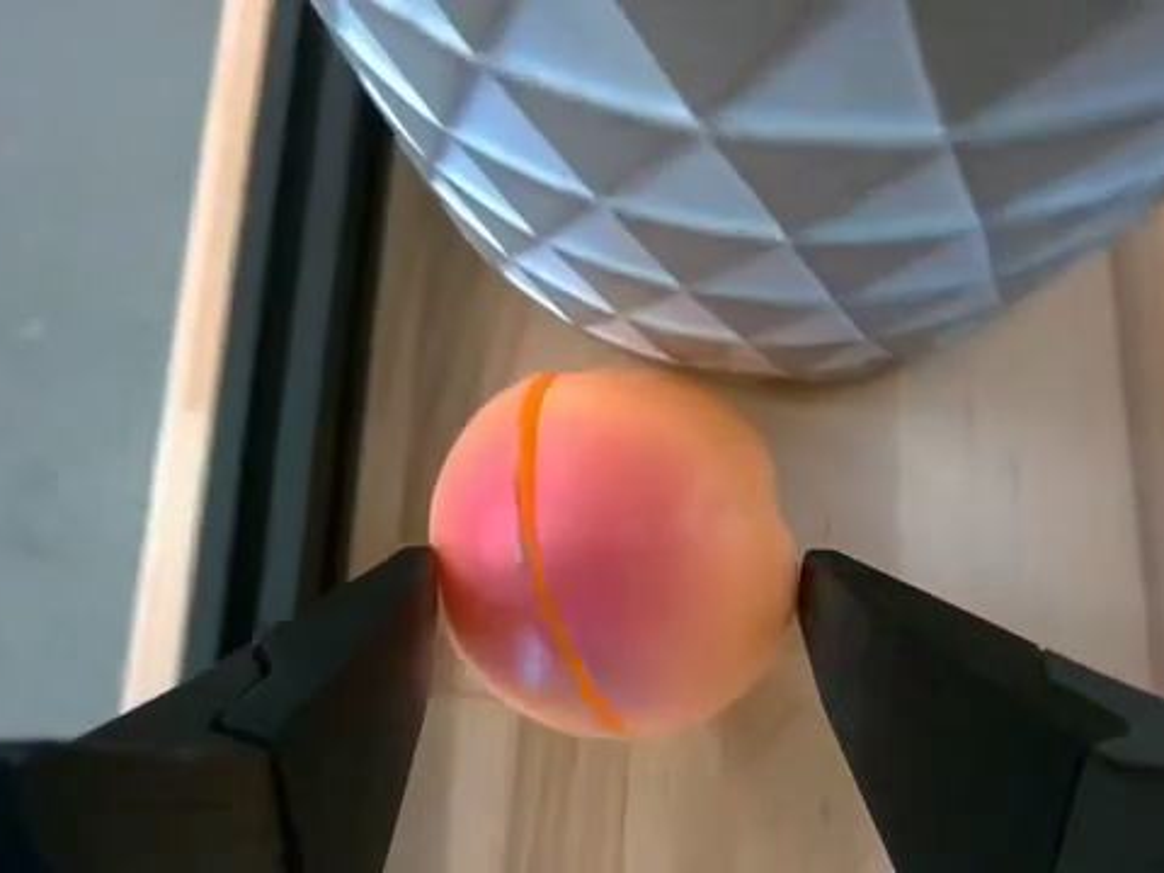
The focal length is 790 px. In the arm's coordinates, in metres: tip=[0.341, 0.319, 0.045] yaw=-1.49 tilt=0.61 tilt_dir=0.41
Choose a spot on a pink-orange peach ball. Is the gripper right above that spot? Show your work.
Pink-orange peach ball: pixel (609, 578)
Going straight down, the gripper lands at: (622, 580)
Error right in the image ~ 0.000 m
Error up in the image ~ -0.001 m
Image right, in the arm's axes = (cos(yaw), sin(yaw)) = (cos(-1.49), sin(-1.49)) = (0.081, -0.997)
Image up, in the arm's axes = (-sin(yaw), cos(yaw)) = (0.997, 0.081)
Move = error right * image right + error up * image up = 0.000 * (0.081, -0.997) + (-0.001) * (0.997, 0.081) = (-0.001, 0.000) m
New position = tip + move = (0.341, 0.319) + (-0.001, 0.000) = (0.340, 0.319) m
Length of the move = sqrt((-0.001)**2 + 0.000**2) = 0.001 m
Lined up (within 0.02 m)? 0.001 < 0.02, so yes
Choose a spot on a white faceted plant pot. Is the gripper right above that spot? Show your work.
White faceted plant pot: pixel (835, 170)
Going straight down, the gripper lands at: (622, 580)
Error right in the image ~ 0.024 m
Error up in the image ~ 0.028 m
Image right, in the arm's axes = (cos(yaw), sin(yaw)) = (cos(-1.49), sin(-1.49)) = (0.081, -0.997)
Image up, in the arm's axes = (-sin(yaw), cos(yaw)) = (0.997, 0.081)
Move = error right * image right + error up * image up = 0.024 * (0.081, -0.997) + 0.028 * (0.997, 0.081) = (0.030, -0.022) m
New position = tip + move = (0.341, 0.319) + (0.030, -0.022) = (0.371, 0.297) m
Length of the move = sqrt(0.030**2 + (-0.022)**2) = 0.037 m
Lined up (within 0.02 m)? 0.037 >= 0.02, so no
